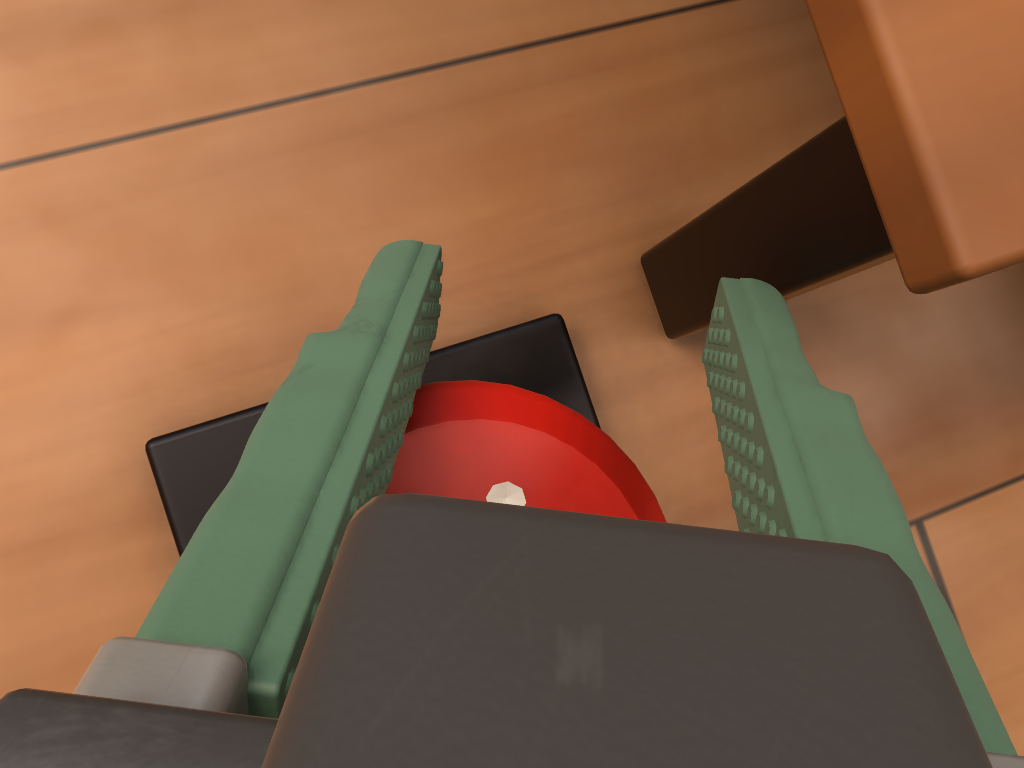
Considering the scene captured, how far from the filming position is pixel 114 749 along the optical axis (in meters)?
0.060

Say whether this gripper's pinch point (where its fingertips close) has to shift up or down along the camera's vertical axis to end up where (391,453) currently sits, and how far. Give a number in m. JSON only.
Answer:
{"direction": "down", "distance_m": 0.024}

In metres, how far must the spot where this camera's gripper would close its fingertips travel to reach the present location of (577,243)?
0.053

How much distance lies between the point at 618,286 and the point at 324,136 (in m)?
0.076

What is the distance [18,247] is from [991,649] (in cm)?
24.5

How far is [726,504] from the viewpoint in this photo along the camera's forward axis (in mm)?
218

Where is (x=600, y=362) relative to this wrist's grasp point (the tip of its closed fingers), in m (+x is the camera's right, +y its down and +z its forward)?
(0.009, 0.010, 0.047)

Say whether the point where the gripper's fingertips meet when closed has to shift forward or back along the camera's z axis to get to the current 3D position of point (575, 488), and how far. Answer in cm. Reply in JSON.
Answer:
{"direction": "back", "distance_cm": 1.9}

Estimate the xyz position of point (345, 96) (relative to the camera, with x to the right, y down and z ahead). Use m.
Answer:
(-0.038, -0.065, 0.208)

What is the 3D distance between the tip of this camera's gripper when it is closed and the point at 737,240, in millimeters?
34

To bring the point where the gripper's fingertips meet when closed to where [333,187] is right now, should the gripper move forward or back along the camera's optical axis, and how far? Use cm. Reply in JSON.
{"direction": "forward", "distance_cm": 3.8}

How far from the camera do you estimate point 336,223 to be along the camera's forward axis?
8.06 inches

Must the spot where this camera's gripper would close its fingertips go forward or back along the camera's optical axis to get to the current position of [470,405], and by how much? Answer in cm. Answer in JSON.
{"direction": "back", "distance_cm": 2.0}

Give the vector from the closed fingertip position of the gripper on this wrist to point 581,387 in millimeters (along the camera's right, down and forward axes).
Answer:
(4, 16, 35)

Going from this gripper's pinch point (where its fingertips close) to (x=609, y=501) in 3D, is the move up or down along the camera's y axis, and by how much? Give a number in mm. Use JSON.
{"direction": "down", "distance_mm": 34}

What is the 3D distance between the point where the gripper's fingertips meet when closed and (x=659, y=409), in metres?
0.059

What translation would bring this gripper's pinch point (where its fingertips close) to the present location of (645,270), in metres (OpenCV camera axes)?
(0.020, -0.012, 0.049)

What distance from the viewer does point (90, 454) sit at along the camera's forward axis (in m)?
0.188

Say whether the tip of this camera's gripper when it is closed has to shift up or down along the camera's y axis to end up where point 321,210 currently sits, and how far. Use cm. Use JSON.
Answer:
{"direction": "up", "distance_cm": 2.4}

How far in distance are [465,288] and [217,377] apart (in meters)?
0.058
